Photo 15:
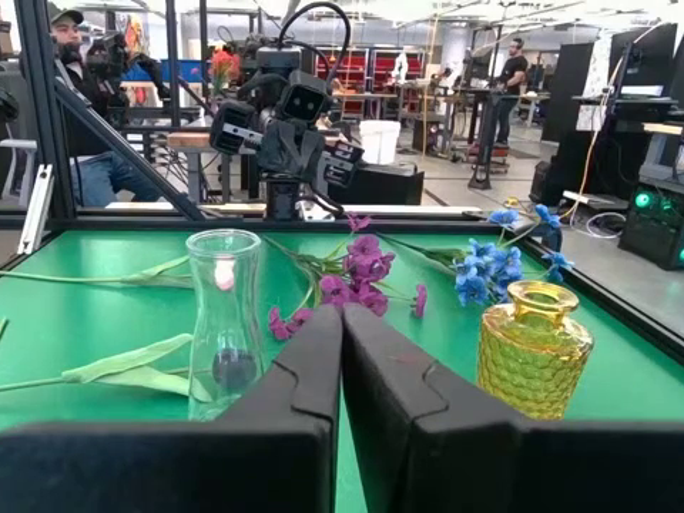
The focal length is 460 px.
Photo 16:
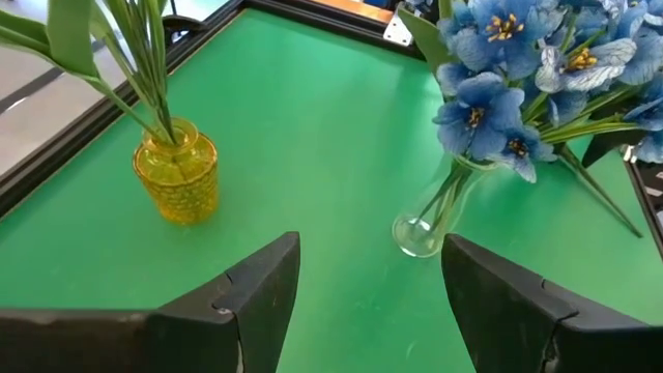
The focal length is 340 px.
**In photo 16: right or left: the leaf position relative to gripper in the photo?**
left

